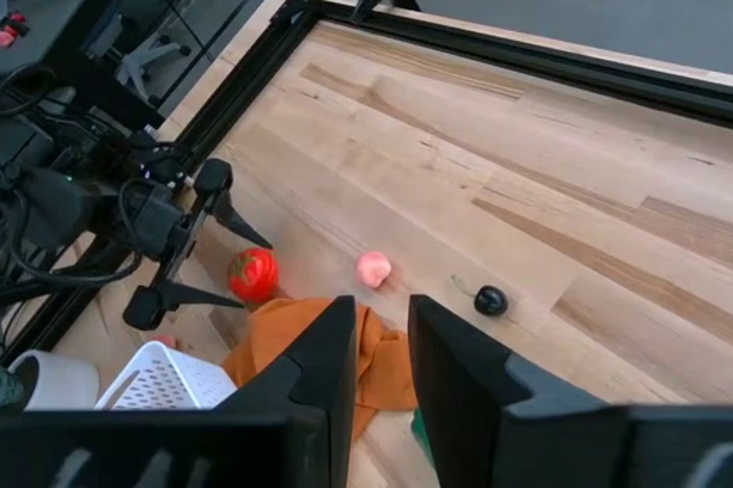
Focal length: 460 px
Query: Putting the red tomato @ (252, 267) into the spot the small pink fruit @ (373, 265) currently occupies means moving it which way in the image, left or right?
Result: Right.
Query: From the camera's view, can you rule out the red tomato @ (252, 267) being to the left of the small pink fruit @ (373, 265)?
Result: No.
